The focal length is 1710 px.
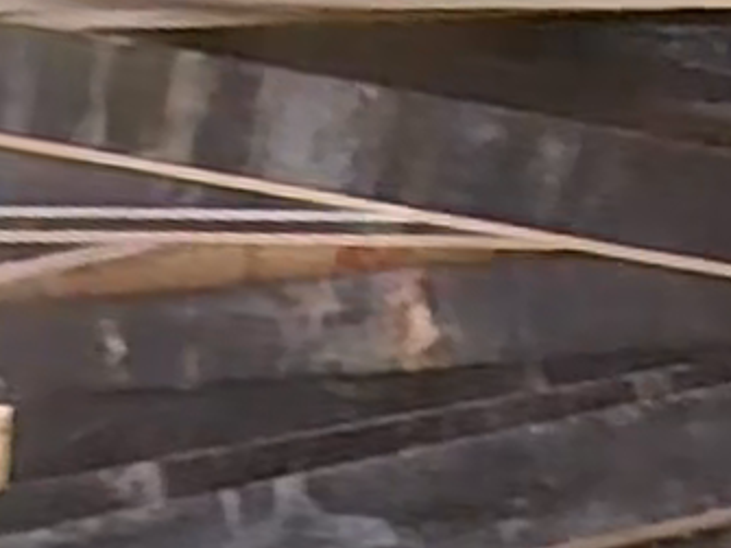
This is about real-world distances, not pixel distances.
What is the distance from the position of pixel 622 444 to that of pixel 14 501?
22.8 centimetres

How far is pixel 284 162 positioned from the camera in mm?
670

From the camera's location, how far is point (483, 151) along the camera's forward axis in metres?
0.663

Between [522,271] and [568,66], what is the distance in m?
0.086

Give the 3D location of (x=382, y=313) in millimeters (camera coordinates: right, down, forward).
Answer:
(7, 16, 693)

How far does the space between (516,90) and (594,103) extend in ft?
0.107

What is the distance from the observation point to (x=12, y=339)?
2.296 ft

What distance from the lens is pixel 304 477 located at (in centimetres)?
61.6

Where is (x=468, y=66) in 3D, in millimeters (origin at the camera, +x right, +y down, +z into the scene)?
(42, -84, 690)

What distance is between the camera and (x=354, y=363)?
0.684 m

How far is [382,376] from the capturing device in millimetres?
681

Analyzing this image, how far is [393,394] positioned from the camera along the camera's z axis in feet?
2.222

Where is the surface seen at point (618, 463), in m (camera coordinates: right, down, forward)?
(0.090, 0.067, 0.605)

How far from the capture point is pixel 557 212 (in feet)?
2.156

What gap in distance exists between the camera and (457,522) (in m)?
0.602

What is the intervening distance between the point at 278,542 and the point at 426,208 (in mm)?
145
